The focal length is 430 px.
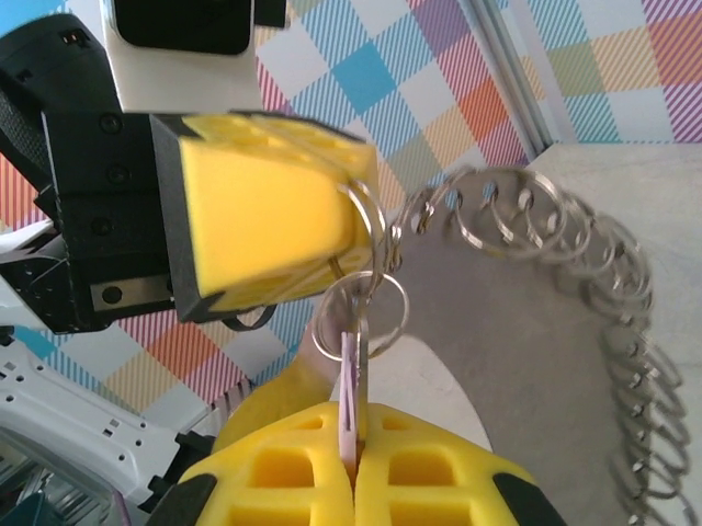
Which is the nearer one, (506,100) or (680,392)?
(680,392)

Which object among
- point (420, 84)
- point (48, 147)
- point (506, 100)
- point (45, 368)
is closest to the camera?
point (48, 147)

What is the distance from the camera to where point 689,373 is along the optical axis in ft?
1.192

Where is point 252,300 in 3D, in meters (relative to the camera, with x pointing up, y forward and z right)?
(-0.009, 0.107, -0.023)

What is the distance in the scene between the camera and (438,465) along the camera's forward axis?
7.1 cm

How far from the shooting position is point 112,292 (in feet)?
0.459

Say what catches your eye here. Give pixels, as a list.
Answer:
- keyring (405, 315)
- small wire ring (359, 312)
- keys (351, 378)

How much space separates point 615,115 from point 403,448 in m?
0.790

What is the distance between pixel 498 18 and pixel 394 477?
85.8 centimetres

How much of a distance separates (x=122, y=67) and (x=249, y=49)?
0.041m

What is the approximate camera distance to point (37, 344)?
652 millimetres

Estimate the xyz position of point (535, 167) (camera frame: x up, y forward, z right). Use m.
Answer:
(0.178, 0.781, 0.346)

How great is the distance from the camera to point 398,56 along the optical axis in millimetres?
729

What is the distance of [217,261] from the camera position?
0.091 m

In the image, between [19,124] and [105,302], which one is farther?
[19,124]

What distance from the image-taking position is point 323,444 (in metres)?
0.073

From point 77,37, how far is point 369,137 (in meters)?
0.596

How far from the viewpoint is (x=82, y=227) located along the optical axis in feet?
0.419
